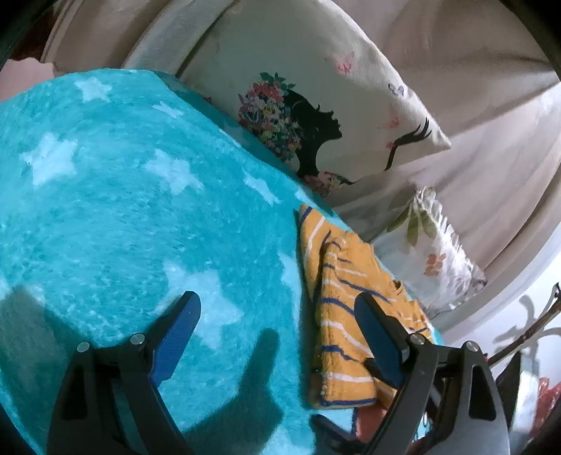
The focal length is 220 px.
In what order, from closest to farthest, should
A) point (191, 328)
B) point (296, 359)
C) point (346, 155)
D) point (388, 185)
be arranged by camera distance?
point (191, 328)
point (296, 359)
point (346, 155)
point (388, 185)

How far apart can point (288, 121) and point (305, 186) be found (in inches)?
4.61

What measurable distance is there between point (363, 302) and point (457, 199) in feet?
1.622

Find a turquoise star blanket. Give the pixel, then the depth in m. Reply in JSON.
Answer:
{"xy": [123, 217], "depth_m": 0.108}

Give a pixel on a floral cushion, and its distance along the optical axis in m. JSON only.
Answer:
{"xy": [435, 252], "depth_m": 0.409}

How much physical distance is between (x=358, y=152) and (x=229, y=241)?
24.0 cm

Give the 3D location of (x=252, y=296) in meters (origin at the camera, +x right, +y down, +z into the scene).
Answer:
(-0.017, 0.044, 0.150)

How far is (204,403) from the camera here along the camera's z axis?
80 millimetres

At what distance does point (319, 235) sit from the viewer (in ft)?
0.819

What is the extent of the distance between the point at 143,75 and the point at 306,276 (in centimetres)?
36.3

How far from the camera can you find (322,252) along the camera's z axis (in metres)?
0.231

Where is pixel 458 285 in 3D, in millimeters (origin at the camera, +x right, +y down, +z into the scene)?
(542, 150, 465)

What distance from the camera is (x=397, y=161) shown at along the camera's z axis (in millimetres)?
293

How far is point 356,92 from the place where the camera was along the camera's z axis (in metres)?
0.217

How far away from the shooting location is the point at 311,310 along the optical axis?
0.187 meters

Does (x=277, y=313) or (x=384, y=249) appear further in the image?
(x=384, y=249)

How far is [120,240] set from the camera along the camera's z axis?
0.327 ft

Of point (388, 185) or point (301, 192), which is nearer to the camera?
point (301, 192)

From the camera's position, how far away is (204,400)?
81 mm
